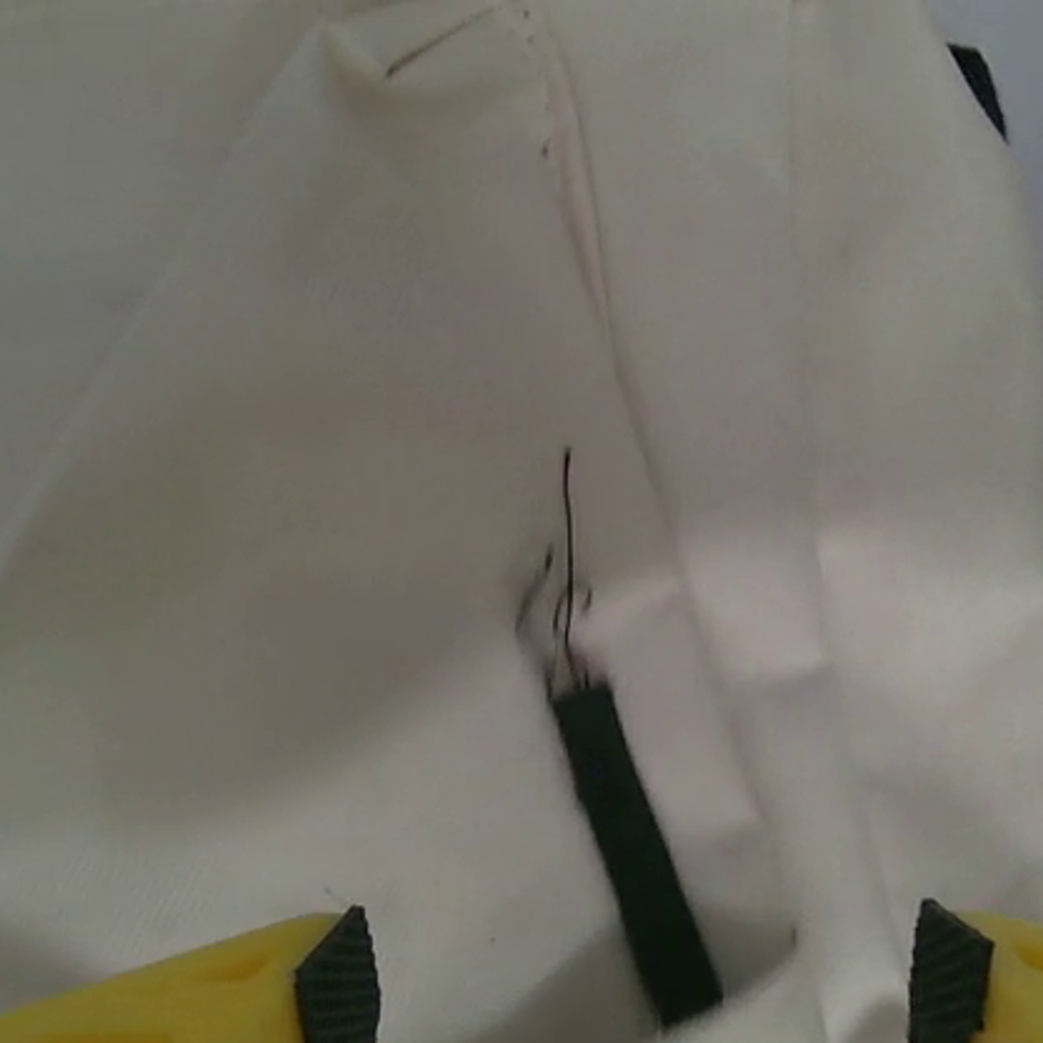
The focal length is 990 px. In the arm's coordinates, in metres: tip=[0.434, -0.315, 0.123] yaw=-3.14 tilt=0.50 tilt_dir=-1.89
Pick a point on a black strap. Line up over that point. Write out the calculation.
Black strap: at (679, 974)
Where the gripper would land: (581, 842)
Error right in the picture ≈ 0.014 m
Error up in the picture ≈ -0.020 m
Picture right, in the arm's axes = (cos(yaw), sin(yaw)) = (cos(-3.14), sin(-3.14)) = (-1.000, -0.002)
Picture up, in the arm's axes = (-sin(yaw), cos(yaw)) = (0.002, -1.000)
Move = error right · picture right + error up · picture up = 0.014 · (-1.000, -0.002) + (-0.020) · (0.002, -1.000) = (-0.014, 0.020) m
New position = tip + move = (0.434, -0.315) + (-0.014, 0.020) = (0.420, -0.295) m
Distance to move = √((-0.014)² + 0.020²) = 0.024 m
Lined up before the move (within 0.02 m)? 0.024 ≥ 0.02, so no
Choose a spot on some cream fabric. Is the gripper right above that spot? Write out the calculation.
Cream fabric: at (238, 303)
Where the gripper would land: (581, 842)
Error right in the picture ≈ -0.048 m
Error up in the picture ≈ 0.078 m
Picture right, in the arm's axes = (cos(yaw), sin(yaw)) = (cos(-3.14), sin(-3.14)) = (-1.000, -0.002)
Picture up, in the arm's axes = (-sin(yaw), cos(yaw)) = (0.002, -1.000)
Move = error right · picture right + error up · picture up = -0.048 · (-1.000, -0.002) + 0.078 · (0.002, -1.000) = (0.048, -0.078) m
New position = tip + move = (0.434, -0.315) + (0.048, -0.078) = (0.482, -0.393) m
Distance to move = √(0.048² + (-0.078)²) = 0.092 m
Lined up (within 0.02 m)? 0.092 ≥ 0.02, so no
